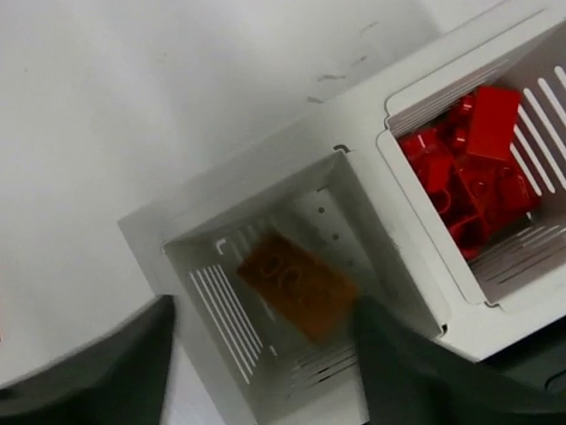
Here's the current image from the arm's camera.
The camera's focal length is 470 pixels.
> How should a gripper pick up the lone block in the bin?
Grip it by its opposite sides
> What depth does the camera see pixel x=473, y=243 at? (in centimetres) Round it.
Maybe 23 centimeters.
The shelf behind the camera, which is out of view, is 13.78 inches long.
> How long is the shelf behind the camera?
13.78 inches
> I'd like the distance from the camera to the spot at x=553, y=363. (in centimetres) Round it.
Around 16 centimeters.
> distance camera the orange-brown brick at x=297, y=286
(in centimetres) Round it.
It's about 27 centimeters away.
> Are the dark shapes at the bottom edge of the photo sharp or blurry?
Blurry and out of focus
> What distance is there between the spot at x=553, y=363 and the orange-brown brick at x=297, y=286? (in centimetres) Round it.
Straight line: 14 centimeters.
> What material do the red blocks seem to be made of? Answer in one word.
Plastic
